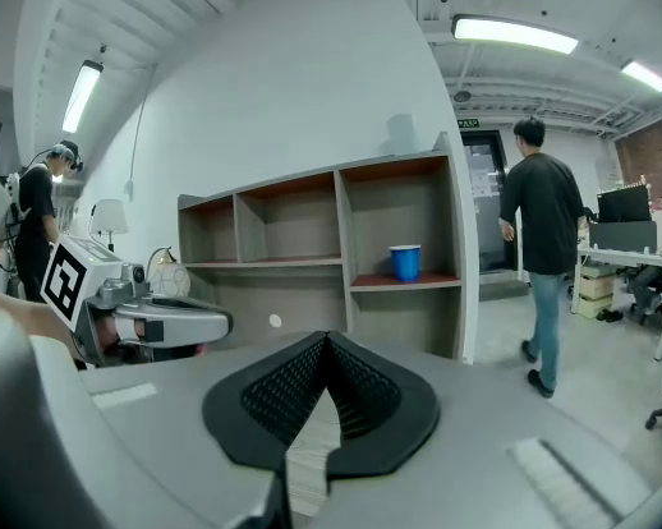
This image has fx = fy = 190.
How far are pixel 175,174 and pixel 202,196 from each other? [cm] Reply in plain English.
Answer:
The distance from pixel 175,174 to pixel 202,196 is 30.5 cm.
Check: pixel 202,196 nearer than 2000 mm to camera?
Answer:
Yep.
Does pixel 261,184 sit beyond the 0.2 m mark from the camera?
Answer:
Yep.
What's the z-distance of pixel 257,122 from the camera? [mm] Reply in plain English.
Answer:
The range from the camera to pixel 257,122 is 591 mm.
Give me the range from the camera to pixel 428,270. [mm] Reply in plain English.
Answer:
Measured from the camera, pixel 428,270 is 501 mm away.
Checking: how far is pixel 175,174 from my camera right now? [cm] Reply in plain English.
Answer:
From where the picture was taken, pixel 175,174 is about 77.7 cm away.
